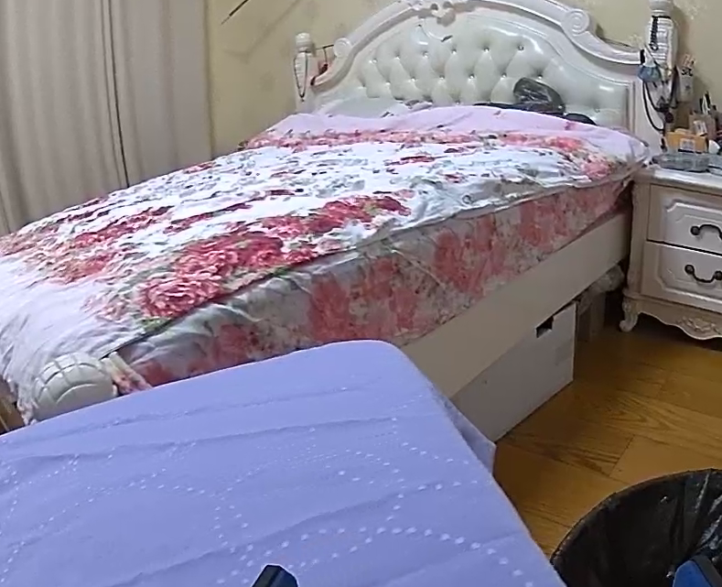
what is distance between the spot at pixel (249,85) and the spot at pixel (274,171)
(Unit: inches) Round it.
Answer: approx. 80 inches
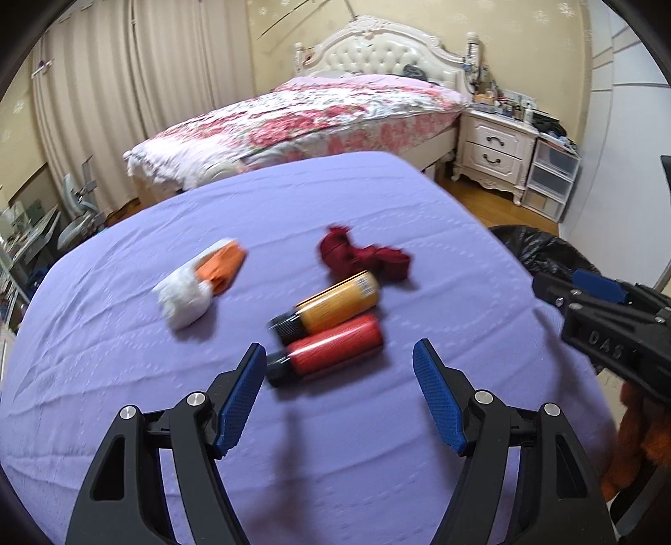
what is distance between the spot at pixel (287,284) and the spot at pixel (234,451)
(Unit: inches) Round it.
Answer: approx. 5 inches
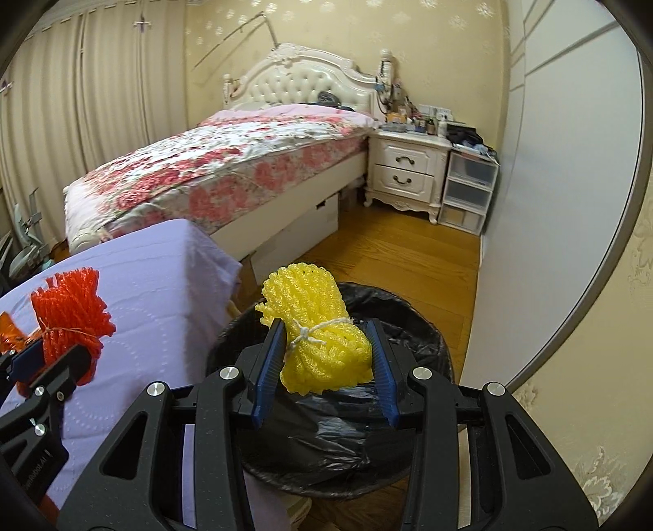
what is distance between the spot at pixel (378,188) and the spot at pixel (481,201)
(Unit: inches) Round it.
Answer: approx. 28 inches
